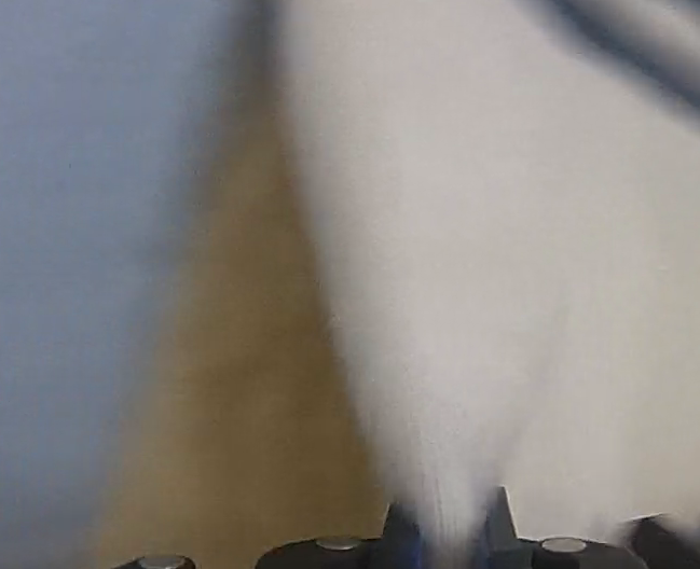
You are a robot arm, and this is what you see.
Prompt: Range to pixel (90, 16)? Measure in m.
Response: 0.247 m

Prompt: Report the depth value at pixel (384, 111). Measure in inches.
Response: 9.9 in

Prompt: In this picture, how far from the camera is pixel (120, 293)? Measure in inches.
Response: 8.8 in

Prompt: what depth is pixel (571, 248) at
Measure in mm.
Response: 294 mm

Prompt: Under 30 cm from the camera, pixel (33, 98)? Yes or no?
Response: Yes

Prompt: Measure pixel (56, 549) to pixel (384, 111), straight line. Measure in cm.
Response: 15.9 cm

